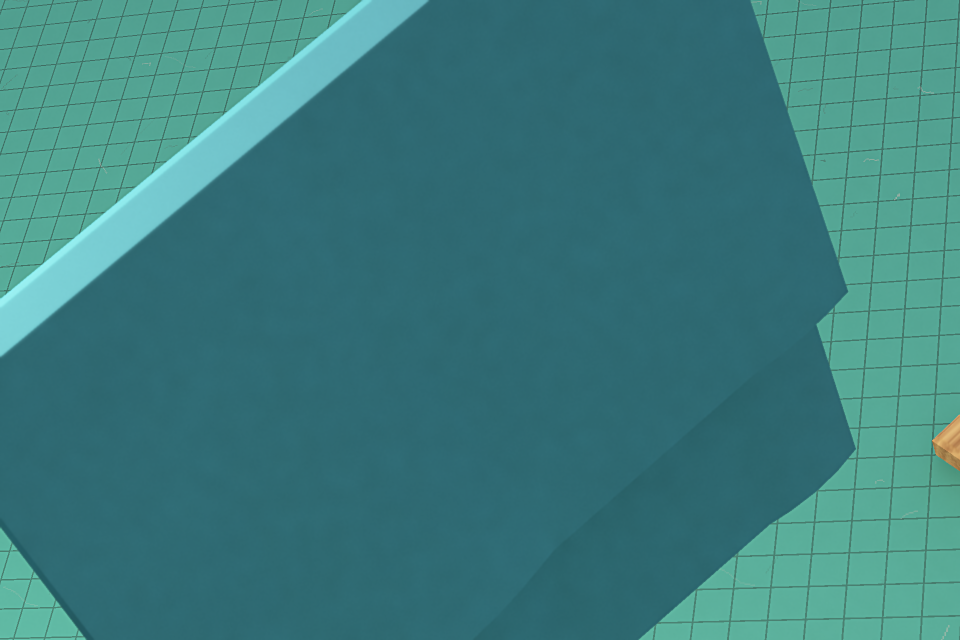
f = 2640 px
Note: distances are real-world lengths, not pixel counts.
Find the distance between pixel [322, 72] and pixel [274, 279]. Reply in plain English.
The estimated distance from pixel [274, 279] to pixel [322, 72] is 0.041 meters.
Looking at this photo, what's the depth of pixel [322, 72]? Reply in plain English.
The camera sees pixel [322, 72] at a depth of 0.484 meters.
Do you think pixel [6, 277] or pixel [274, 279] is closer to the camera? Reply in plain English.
Comparing how far pixel [6, 277] and pixel [274, 279] are from the camera, the nearer is pixel [274, 279].
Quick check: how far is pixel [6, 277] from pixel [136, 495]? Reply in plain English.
Pixel [6, 277] and pixel [136, 495] sit about 0.555 meters from each other.
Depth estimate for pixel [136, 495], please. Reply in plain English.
Pixel [136, 495] is at a depth of 0.502 meters.
